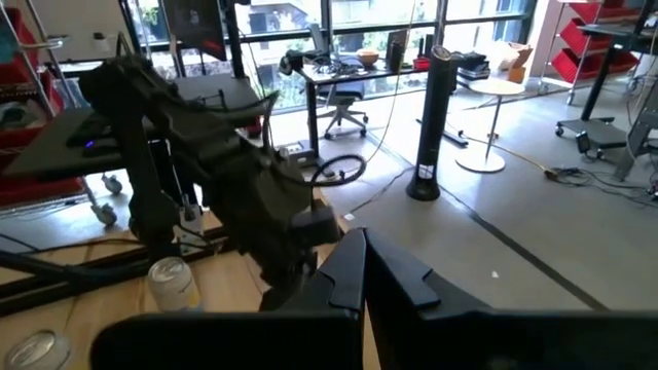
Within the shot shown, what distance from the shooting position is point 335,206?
2400 mm

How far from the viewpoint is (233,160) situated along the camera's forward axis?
1.156 feet

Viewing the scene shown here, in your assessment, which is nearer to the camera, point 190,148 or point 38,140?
point 190,148

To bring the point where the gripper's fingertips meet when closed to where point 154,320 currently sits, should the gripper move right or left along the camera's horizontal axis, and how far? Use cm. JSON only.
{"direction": "left", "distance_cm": 3.0}

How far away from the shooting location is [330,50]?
287.3 cm

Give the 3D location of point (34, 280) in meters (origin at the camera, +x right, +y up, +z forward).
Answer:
(-0.605, -0.188, 0.662)

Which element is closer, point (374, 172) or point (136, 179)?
point (136, 179)

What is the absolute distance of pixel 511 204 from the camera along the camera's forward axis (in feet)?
7.68

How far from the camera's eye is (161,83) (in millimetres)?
425

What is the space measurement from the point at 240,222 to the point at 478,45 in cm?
492.3

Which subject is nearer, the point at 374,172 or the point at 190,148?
the point at 190,148

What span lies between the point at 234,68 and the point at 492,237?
5.739 feet

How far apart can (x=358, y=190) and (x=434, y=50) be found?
3.630 feet

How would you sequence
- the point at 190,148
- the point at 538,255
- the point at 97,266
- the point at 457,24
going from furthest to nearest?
the point at 457,24 → the point at 538,255 → the point at 97,266 → the point at 190,148

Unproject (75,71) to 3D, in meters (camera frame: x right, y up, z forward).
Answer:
(-1.969, 0.866, 2.492)

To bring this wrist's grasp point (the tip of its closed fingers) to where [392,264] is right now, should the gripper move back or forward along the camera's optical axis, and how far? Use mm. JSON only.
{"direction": "back", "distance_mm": 31}

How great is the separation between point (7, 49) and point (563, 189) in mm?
3548

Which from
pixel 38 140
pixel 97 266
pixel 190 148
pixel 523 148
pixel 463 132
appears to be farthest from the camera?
pixel 463 132

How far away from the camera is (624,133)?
294.0cm

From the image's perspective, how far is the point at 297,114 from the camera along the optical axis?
12.527 ft

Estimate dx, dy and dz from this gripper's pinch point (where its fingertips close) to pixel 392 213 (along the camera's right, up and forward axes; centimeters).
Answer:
(37.8, -17.0, 220.8)

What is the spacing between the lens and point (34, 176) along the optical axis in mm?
972

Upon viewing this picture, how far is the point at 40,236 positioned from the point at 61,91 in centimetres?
89.3

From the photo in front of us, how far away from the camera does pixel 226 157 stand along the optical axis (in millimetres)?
358

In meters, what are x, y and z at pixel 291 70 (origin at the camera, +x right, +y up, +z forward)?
(-0.375, 0.971, 2.795)

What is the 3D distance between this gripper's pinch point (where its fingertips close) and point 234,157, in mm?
280

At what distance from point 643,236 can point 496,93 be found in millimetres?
1299
